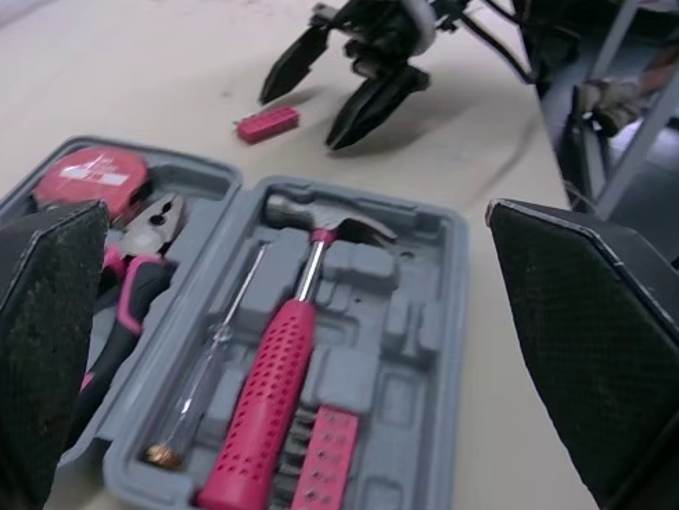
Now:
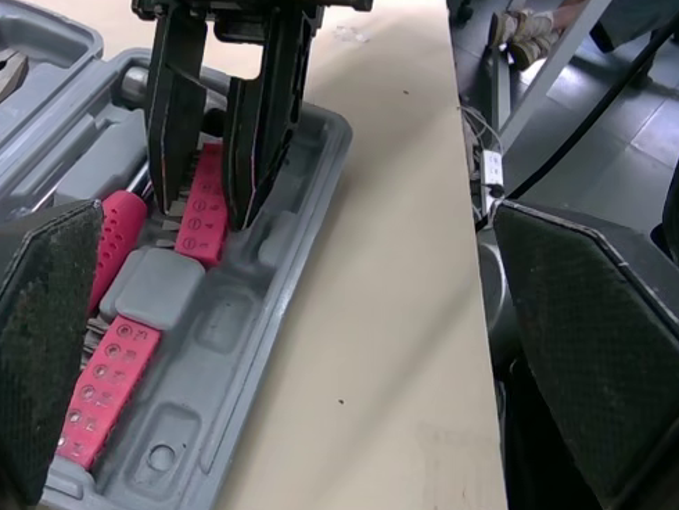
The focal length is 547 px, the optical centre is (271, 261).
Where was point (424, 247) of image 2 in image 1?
hidden
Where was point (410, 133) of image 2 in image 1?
hidden
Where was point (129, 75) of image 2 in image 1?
[270, 201]
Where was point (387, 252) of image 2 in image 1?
hidden
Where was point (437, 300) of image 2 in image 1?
hidden
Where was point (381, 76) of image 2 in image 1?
[492, 181]
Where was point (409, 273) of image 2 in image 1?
hidden
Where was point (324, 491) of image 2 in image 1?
out of view
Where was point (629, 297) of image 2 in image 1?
on the gripper
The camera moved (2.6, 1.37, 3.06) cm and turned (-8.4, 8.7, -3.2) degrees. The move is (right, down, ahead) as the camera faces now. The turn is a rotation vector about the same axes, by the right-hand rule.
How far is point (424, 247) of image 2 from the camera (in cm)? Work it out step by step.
Match in image 1: hidden, so can't triangulate
Depth ≈ 23.2 cm
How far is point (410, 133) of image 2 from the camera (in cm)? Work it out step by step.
Match in image 1: hidden, so can't triangulate
Depth ≈ 28.5 cm
